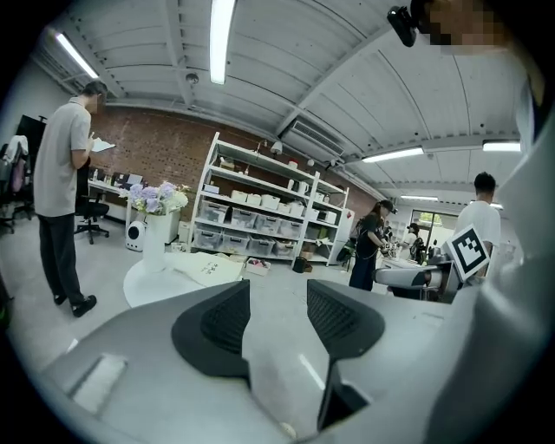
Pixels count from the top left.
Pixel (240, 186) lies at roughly 253.8 centimeters from the camera.
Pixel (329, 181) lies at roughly 334.2 centimeters from the camera.
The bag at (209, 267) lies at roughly 56.7 centimeters from the camera.
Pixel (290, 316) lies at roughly 117.5 centimeters from the camera.
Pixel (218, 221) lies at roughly 194.8 centimeters from the camera.
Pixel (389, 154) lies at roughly 181.2 centimeters from the camera.
